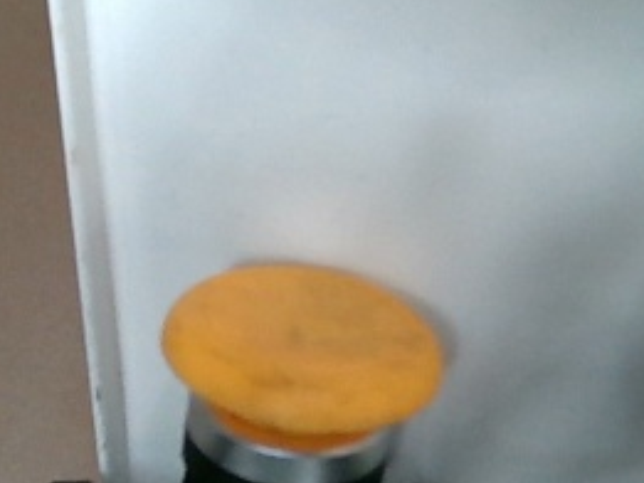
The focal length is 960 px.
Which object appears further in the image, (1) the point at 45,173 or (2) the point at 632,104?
(1) the point at 45,173

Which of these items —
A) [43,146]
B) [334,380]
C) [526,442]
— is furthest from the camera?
[43,146]

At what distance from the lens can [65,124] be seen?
143 millimetres

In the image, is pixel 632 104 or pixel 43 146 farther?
pixel 43 146

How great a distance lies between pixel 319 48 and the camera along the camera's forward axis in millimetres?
133

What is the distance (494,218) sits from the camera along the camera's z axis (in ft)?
0.46

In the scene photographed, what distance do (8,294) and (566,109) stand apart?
1.050ft

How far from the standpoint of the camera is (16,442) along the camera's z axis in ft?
1.40

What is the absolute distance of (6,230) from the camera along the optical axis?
392 mm

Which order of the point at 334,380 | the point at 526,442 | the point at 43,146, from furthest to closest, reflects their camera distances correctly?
1. the point at 43,146
2. the point at 526,442
3. the point at 334,380

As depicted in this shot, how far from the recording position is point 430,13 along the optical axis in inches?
5.06

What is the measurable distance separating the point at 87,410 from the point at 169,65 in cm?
30.4

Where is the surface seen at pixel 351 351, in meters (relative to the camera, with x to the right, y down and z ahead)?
(0.004, 0.015, 0.132)

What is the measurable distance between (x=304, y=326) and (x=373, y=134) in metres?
0.03

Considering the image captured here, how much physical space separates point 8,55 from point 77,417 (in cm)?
15.8

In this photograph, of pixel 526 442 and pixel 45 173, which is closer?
pixel 526 442

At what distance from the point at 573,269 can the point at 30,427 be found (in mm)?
336

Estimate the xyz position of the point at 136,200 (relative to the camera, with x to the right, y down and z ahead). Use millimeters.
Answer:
(-29, -6, 148)

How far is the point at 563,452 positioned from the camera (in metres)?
0.15

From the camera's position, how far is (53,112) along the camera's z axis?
0.37 metres

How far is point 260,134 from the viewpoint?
5.54 inches

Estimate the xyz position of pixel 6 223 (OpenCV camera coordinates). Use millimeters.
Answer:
(-129, -8, 391)

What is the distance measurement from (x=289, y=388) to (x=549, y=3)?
6.1cm
